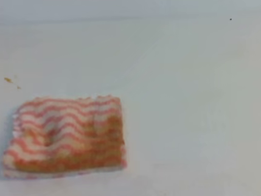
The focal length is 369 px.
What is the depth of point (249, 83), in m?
0.472
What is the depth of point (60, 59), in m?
0.491
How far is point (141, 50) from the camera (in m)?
0.523
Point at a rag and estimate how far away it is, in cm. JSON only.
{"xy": [66, 135], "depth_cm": 35.0}
